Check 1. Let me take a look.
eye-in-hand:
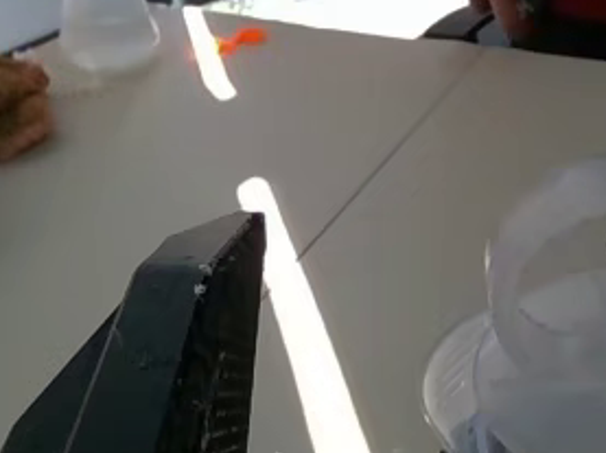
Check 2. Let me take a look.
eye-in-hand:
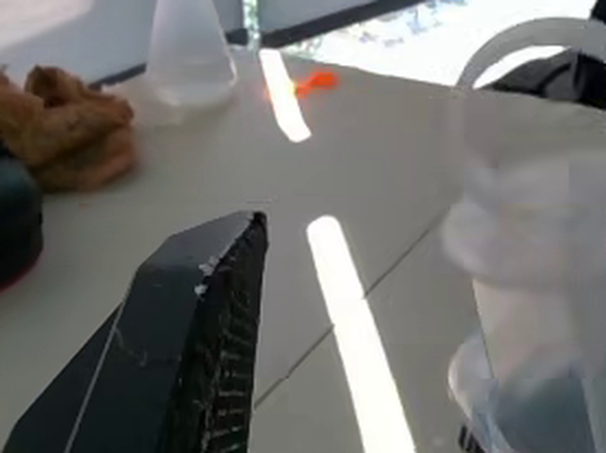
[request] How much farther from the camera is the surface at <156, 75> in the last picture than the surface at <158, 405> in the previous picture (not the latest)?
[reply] 739 millimeters
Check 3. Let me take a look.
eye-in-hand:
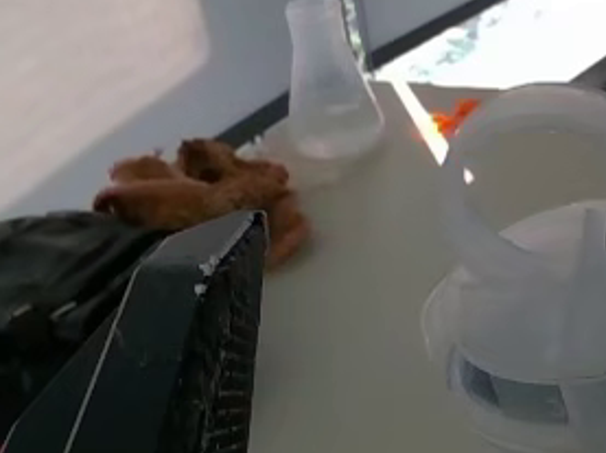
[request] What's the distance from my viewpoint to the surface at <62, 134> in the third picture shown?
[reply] about 885 millimeters
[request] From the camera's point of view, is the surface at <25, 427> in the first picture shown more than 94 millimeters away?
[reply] nope
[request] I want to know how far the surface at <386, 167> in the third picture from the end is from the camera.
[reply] about 577 millimeters
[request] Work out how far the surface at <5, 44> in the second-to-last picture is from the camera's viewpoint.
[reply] about 958 millimeters
